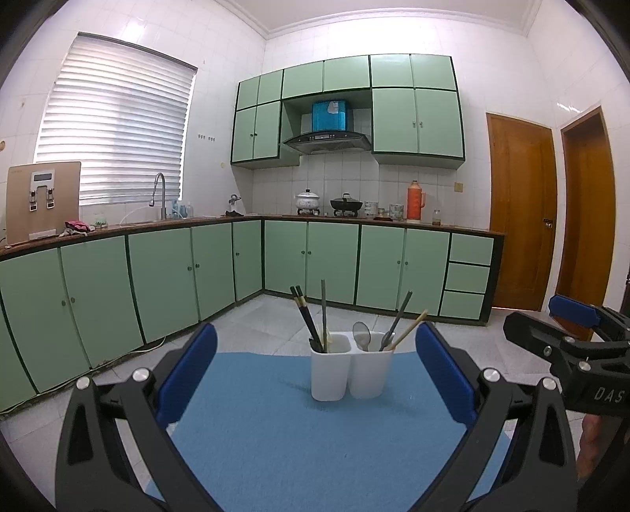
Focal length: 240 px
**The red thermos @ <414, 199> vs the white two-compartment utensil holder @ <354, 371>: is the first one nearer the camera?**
No.

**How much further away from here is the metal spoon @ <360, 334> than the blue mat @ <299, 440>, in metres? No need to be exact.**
About 0.11 m.

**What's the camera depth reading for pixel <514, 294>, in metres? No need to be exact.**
About 1.92 m.

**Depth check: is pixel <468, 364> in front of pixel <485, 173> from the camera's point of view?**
Yes.

